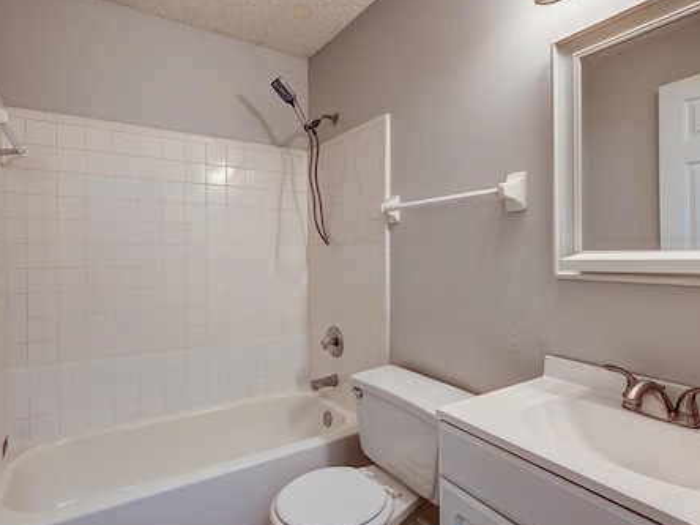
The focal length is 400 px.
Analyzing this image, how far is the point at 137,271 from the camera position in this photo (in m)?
1.97

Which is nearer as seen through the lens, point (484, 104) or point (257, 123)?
point (484, 104)

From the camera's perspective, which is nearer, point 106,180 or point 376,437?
point 376,437

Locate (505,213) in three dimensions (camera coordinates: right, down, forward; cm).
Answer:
(52, -17, 134)

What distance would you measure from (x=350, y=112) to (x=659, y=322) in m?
1.62

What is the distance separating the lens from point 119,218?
192 centimetres

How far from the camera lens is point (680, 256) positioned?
947 millimetres

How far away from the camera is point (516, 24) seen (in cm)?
128

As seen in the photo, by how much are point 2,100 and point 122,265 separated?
2.76ft

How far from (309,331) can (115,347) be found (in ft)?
3.41

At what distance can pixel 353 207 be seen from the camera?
205cm

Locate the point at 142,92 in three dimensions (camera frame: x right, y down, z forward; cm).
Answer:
(-104, -85, 196)

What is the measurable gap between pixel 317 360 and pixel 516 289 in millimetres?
1390

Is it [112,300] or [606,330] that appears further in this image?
[112,300]

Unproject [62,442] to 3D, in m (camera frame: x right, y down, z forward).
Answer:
(-1.28, 0.80, 1.77)

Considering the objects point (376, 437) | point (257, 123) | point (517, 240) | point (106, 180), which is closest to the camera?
point (517, 240)

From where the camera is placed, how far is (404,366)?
1771 mm

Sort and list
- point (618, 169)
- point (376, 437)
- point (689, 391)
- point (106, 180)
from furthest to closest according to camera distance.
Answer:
point (106, 180) → point (376, 437) → point (618, 169) → point (689, 391)

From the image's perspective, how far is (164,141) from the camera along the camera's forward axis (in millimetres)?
2009

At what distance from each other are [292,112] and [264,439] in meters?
1.89

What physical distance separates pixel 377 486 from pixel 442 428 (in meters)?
0.56

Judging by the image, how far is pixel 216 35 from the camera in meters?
2.14

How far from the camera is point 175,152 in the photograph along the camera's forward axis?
6.68ft
